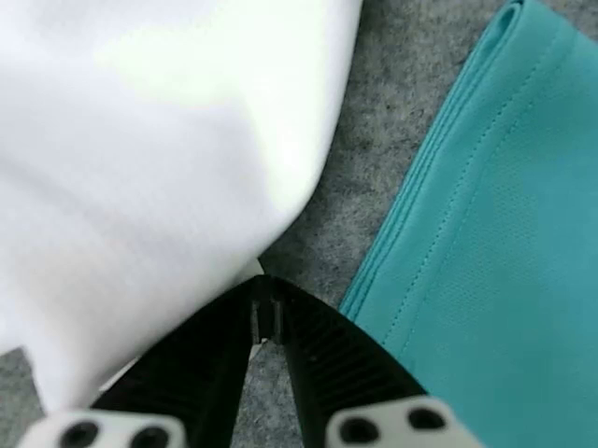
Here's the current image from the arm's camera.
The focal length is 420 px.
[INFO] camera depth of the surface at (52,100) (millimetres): 124
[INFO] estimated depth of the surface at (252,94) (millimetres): 128
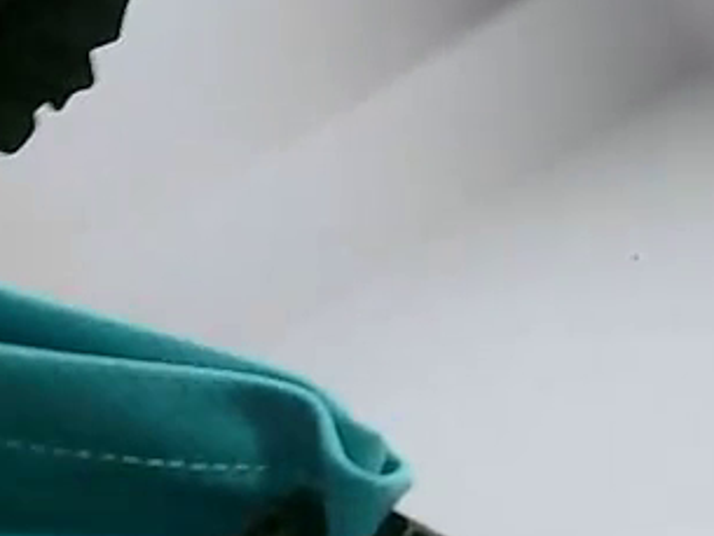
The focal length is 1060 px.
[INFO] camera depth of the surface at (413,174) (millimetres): 1336
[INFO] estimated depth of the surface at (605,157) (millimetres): 1253
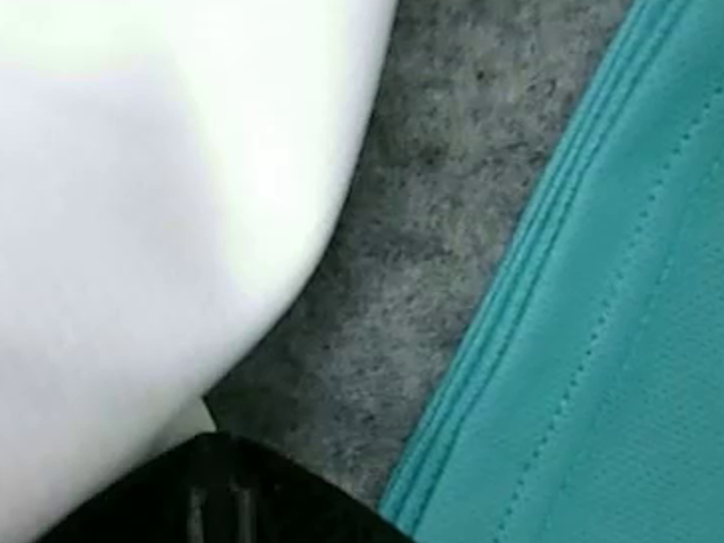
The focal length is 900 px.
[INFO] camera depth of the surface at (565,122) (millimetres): 143
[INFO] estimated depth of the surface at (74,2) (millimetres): 127
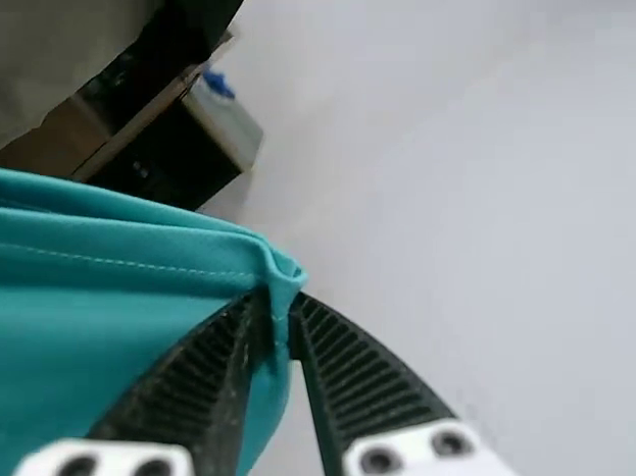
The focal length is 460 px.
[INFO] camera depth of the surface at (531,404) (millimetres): 489
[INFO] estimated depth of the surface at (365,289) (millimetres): 745
